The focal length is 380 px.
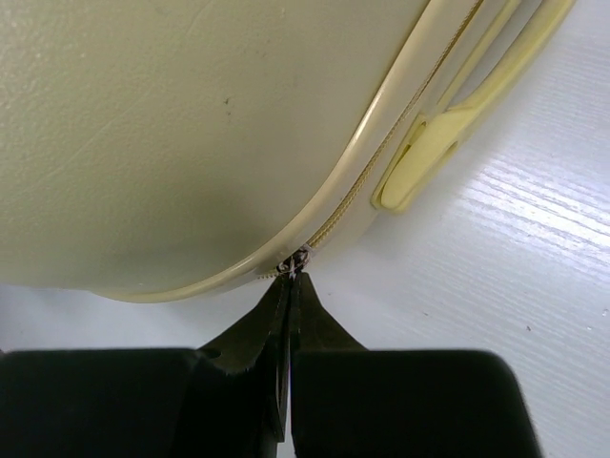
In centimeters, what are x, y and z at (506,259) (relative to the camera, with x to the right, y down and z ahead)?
(11.7, 1.6, 21.8)

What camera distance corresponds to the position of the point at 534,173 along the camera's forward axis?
0.720 ft

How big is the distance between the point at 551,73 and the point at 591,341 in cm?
15.5

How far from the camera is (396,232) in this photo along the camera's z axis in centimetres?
24.1

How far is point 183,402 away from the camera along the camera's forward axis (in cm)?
3.1

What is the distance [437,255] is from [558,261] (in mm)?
65

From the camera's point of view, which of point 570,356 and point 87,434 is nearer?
point 87,434

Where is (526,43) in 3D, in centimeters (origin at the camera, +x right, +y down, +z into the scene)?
(11.5, -9.8, 19.4)

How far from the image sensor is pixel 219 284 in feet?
0.444

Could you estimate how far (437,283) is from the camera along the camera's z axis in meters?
0.230

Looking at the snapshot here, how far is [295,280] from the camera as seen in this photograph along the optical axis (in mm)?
132

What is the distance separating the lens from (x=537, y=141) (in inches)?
8.71

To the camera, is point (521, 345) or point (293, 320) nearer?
point (293, 320)

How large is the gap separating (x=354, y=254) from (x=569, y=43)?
18.0 cm

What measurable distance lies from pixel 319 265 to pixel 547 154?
153 mm

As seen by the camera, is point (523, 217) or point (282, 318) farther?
point (523, 217)

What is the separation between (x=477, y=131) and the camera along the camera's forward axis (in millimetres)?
231

